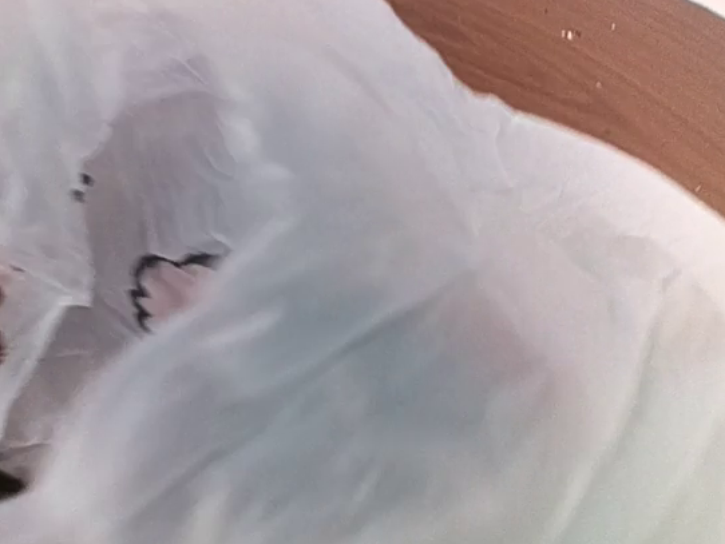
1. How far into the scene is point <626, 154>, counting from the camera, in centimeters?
Maybe 23.2 cm.
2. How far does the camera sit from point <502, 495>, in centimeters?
Its depth is about 16.0 cm.
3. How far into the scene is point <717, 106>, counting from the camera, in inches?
Around 9.6 in.
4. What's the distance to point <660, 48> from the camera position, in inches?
About 10.7 in from the camera.
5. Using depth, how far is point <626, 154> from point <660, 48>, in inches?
Close to 5.3 in.
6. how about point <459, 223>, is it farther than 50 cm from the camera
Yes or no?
no
